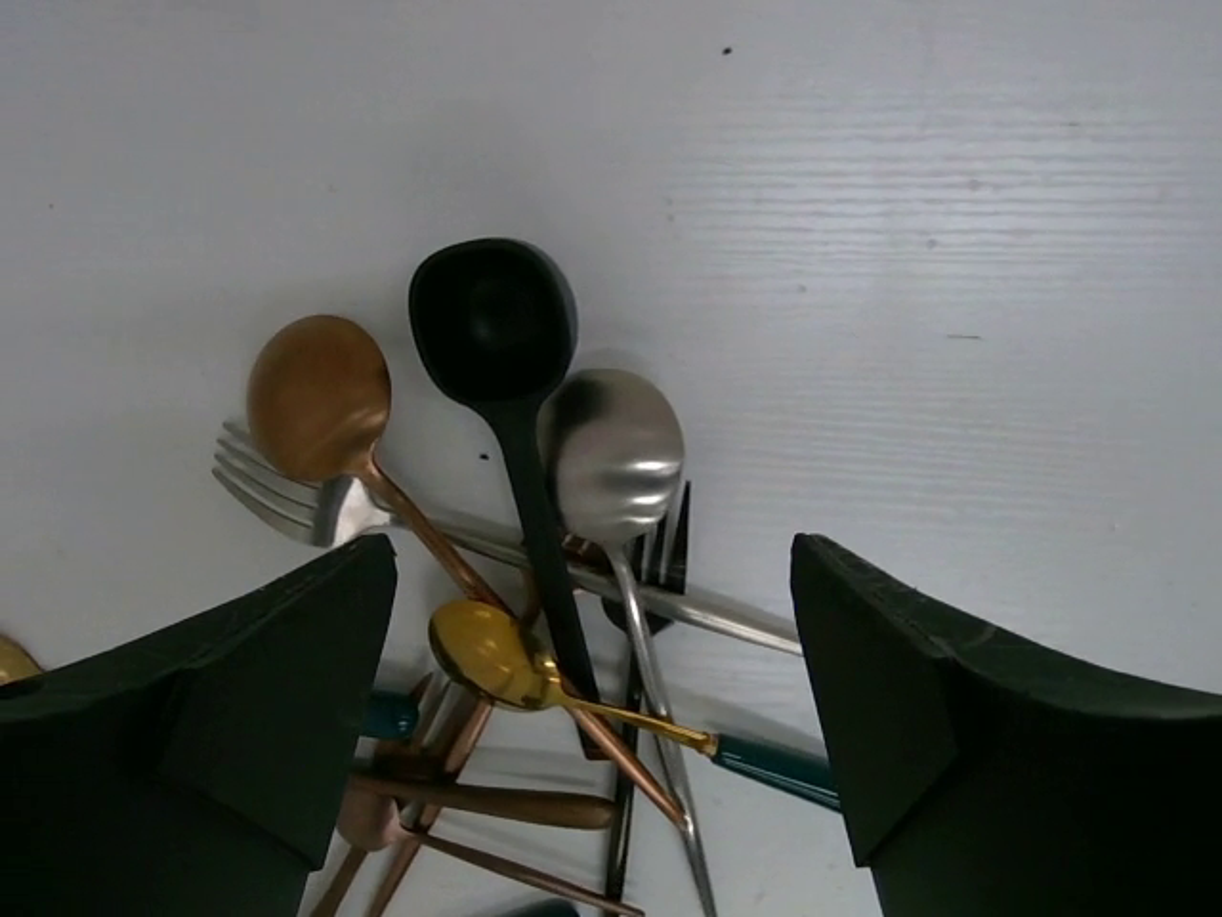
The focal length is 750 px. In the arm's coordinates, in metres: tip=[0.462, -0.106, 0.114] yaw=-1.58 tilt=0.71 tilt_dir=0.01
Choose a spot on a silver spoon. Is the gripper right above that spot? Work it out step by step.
Silver spoon: at (608, 428)
Going straight down, the gripper lands at: (600, 481)
Error right in the picture ~ 0.002 m
Error up in the picture ~ 0.015 m
Picture right, in the arm's axes = (cos(yaw), sin(yaw)) = (cos(-1.58), sin(-1.58)) = (-0.009, -1.000)
Picture up, in the arm's axes = (-sin(yaw), cos(yaw)) = (1.000, -0.009)
Move = error right * picture right + error up * picture up = 0.002 * (-0.009, -1.000) + 0.015 * (1.000, -0.009) = (0.015, -0.002) m
Target = tip + move = (0.462, -0.106) + (0.015, -0.002) = (0.477, -0.108) m
Distance to move = sqrt(0.015**2 + (-0.002)**2) = 0.015 m
Lined up (within 0.02 m)? 0.015 < 0.02, so yes
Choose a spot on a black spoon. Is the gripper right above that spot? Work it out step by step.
Black spoon: at (489, 300)
Going straight down, the gripper lands at: (600, 481)
Error right in the picture ~ -0.030 m
Error up in the picture ~ 0.052 m
Picture right, in the arm's axes = (cos(yaw), sin(yaw)) = (cos(-1.58), sin(-1.58)) = (-0.009, -1.000)
Picture up, in the arm's axes = (-sin(yaw), cos(yaw)) = (1.000, -0.009)
Move = error right * picture right + error up * picture up = -0.030 * (-0.009, -1.000) + 0.052 * (1.000, -0.009) = (0.052, 0.030) m
Target = tip + move = (0.462, -0.106) + (0.052, 0.030) = (0.514, -0.076) m
Distance to move = sqrt(0.052**2 + 0.030**2) = 0.060 m
Lined up (within 0.02 m)? 0.060 >= 0.02, so no
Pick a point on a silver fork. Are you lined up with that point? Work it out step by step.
Silver fork: at (329, 514)
Going straight down, the gripper lands at: (600, 481)
Error right in the picture ~ -0.087 m
Error up in the picture ~ -0.014 m
Picture right, in the arm's axes = (cos(yaw), sin(yaw)) = (cos(-1.58), sin(-1.58)) = (-0.009, -1.000)
Picture up, in the arm's axes = (-sin(yaw), cos(yaw)) = (1.000, -0.009)
Move = error right * picture right + error up * picture up = -0.087 * (-0.009, -1.000) + (-0.014) * (1.000, -0.009) = (-0.013, 0.087) m
Target = tip + move = (0.462, -0.106) + (-0.013, 0.087) = (0.449, -0.019) m
Distance to move = sqrt((-0.013)**2 + 0.087**2) = 0.088 m
Lined up (within 0.02 m)? 0.088 >= 0.02, so no
